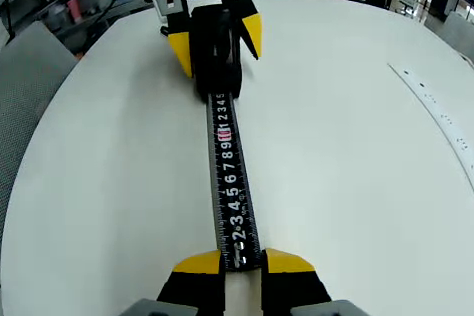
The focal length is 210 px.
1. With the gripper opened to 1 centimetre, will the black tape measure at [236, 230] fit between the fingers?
no
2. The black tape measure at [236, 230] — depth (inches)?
The black tape measure at [236, 230] sits about 4.8 inches away.
